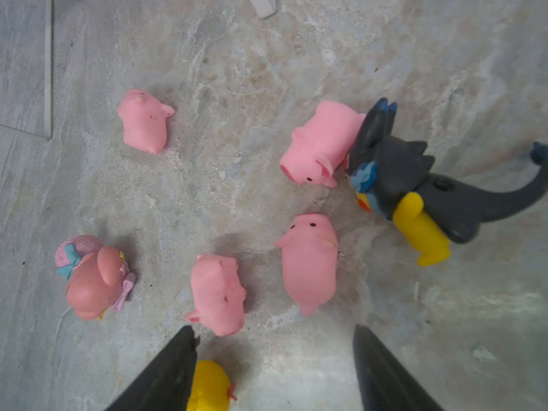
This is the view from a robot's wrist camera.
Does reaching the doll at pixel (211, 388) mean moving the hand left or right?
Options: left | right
left
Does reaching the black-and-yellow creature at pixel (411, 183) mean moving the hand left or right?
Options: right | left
right
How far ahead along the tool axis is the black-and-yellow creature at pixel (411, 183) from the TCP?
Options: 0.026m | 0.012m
0.026m
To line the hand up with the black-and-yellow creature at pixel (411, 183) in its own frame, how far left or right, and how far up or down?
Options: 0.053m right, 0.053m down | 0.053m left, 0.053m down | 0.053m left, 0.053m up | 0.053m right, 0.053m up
0.053m right, 0.053m up
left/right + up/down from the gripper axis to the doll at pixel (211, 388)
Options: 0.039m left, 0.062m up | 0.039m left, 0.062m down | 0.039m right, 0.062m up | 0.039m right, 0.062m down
0.039m left, 0.062m down
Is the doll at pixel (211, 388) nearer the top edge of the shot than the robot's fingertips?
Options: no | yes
no
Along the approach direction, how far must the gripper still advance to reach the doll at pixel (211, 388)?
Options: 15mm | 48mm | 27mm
15mm
